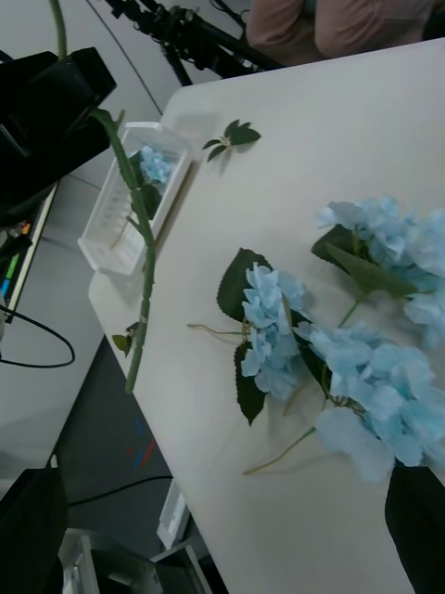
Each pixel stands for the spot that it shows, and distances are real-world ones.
Euclidean distance the point at (407, 92) to the point at (194, 62): 915 millimetres
the point at (134, 78) depth (from camera): 2392 millimetres
nearer to lens (the point at (407, 92) / the point at (198, 346)): the point at (407, 92)
far object the point at (400, 508) vs the point at (194, 62): the point at (194, 62)
the point at (21, 43) distance from viewpoint: 2037 millimetres
depth at the point at (26, 516): 80 millimetres
estimated 3D distance, the point at (198, 346) to the point at (21, 43): 2324 millimetres
Euclidean distance the point at (400, 508) to the point at (134, 78): 2818 millimetres
